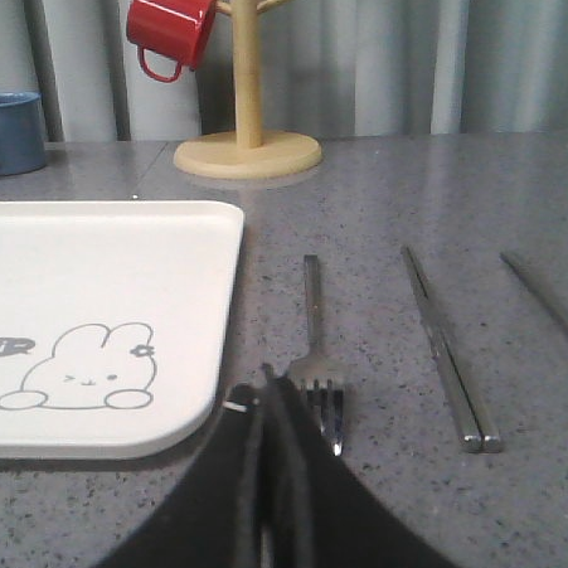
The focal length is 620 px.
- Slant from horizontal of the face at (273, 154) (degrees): 2
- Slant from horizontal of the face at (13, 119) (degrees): 87
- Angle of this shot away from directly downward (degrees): 63
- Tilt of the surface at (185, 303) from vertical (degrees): 90
